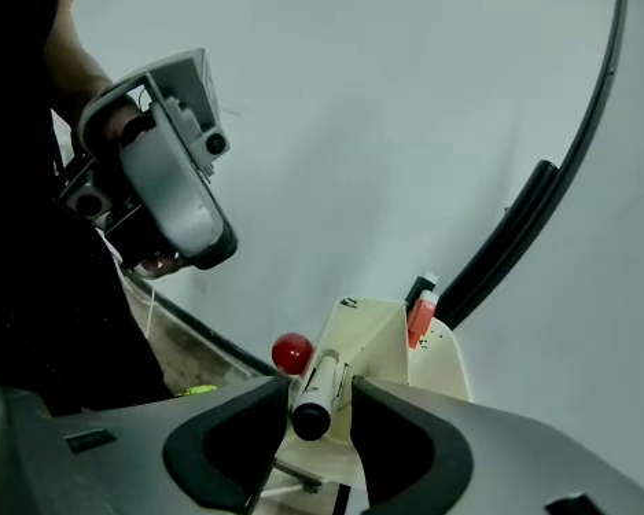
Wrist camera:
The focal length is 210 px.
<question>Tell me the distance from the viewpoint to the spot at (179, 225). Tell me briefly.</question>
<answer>Estimated at 2.9 inches.</answer>
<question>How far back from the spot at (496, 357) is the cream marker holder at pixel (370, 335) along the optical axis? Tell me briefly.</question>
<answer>By about 3.0 inches.</answer>
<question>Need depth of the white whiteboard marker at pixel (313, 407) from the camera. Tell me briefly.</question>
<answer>3.4 inches from the camera.</answer>
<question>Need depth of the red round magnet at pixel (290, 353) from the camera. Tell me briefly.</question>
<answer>5.5 inches.</answer>
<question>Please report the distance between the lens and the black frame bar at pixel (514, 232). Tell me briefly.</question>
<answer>About 5.2 inches.</answer>
